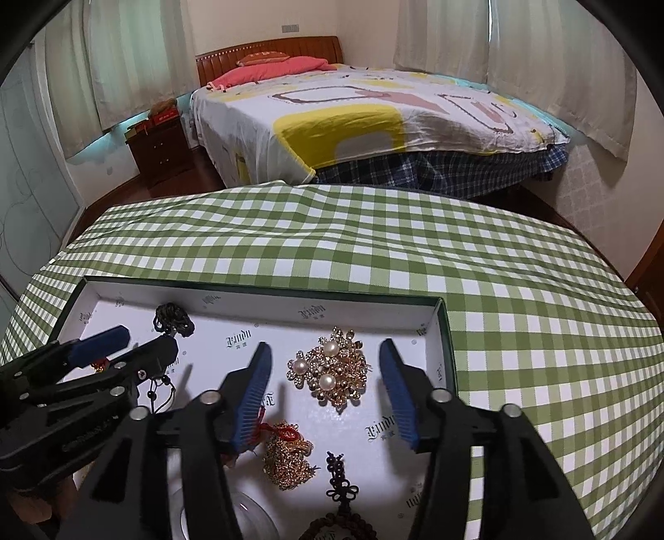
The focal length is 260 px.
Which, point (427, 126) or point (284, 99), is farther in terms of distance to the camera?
point (284, 99)

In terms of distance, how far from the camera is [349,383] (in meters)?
0.137

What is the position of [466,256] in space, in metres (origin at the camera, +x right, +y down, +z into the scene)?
(0.139, -0.028, 0.219)

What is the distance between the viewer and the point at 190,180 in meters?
1.520

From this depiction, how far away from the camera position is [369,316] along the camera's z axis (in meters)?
0.152

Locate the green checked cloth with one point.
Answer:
(518, 332)

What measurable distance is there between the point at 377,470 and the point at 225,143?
70.3 cm

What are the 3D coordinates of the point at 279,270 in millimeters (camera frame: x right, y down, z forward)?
(-34, -11, 190)

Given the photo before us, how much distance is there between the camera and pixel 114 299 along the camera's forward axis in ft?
0.637

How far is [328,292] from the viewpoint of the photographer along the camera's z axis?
0.145 metres

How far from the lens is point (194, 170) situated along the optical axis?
1628 mm

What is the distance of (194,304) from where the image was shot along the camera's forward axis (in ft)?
0.565

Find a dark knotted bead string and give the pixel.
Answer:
(340,494)

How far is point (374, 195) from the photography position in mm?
299

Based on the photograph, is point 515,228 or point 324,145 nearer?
point 515,228

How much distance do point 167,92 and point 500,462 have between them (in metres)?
2.425

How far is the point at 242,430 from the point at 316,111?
15.70 inches

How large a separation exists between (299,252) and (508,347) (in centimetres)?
17.4

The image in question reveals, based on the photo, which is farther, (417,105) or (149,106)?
(149,106)
